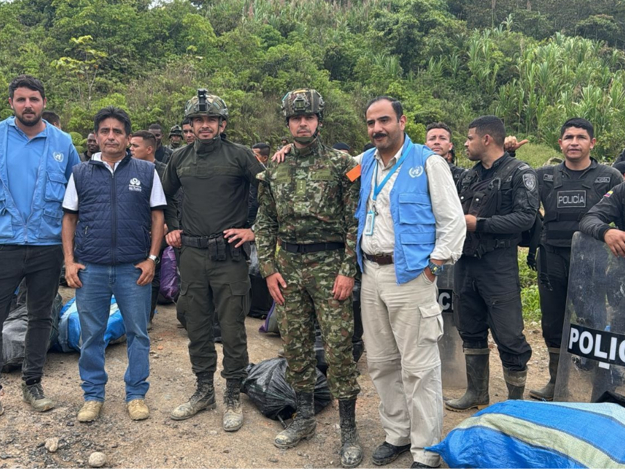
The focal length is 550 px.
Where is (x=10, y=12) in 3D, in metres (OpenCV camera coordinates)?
(-13.96, -10.28, 24.86)

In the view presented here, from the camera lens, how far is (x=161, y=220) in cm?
381

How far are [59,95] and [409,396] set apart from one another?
19133 mm

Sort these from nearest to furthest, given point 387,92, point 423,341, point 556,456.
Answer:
point 556,456 < point 423,341 < point 387,92

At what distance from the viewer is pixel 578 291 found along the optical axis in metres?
3.54

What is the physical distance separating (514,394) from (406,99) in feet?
65.3

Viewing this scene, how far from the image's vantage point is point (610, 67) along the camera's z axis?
26173mm

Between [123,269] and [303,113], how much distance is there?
1.59 meters

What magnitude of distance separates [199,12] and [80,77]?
8560 millimetres

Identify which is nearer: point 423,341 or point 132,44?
point 423,341

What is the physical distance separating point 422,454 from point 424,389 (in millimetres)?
344

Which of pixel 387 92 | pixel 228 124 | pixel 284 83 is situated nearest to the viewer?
pixel 228 124

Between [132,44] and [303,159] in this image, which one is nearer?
[303,159]

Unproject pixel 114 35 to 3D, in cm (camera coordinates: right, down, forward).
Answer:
(-804, -806, 2198)

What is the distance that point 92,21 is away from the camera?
21721 mm

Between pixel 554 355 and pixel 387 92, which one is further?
pixel 387 92

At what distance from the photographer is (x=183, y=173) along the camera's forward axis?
3.77 metres

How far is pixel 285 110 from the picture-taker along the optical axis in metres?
3.30

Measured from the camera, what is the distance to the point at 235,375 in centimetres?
375

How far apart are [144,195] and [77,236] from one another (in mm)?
518

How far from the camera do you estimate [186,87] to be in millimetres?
17880

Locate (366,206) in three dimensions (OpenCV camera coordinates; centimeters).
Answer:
(31, -16, 320)

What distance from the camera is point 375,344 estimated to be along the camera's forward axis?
3219mm
